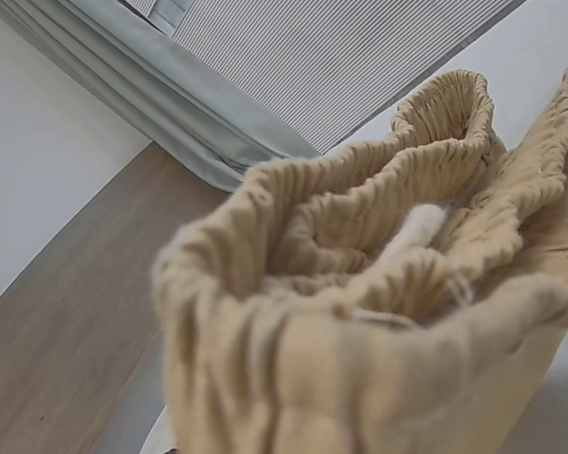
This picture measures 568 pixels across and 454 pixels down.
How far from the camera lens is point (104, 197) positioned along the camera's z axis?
1.030 m

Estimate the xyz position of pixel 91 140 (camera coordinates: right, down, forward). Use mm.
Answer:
(-682, -295, 1143)

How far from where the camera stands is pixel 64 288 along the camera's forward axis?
85.0 centimetres

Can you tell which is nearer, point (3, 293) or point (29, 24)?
point (3, 293)

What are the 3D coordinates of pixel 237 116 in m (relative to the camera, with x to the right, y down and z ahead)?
(-0.155, -0.358, 1.119)

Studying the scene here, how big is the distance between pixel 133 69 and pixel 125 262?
0.623m

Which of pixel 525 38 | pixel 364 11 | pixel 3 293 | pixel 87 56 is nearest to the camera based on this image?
pixel 525 38

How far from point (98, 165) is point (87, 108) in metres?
0.272

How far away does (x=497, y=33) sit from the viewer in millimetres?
662

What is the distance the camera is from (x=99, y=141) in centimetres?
115.9

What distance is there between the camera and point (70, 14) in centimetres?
97.2

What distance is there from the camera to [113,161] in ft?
3.766

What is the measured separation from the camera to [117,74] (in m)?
1.068

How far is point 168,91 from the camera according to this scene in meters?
1.091

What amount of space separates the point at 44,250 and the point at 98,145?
45.2 cm

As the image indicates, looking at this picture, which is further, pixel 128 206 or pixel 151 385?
pixel 128 206

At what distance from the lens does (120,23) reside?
3.193 ft

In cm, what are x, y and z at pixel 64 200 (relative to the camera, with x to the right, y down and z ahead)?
(-67.3, -7.1, 99.0)

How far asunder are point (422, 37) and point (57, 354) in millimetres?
1294

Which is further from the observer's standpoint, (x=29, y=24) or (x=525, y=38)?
(x=29, y=24)

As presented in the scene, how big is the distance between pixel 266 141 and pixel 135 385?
0.830 m

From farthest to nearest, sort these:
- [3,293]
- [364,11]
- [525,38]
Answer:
[364,11] > [3,293] > [525,38]

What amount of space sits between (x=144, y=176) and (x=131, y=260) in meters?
0.304
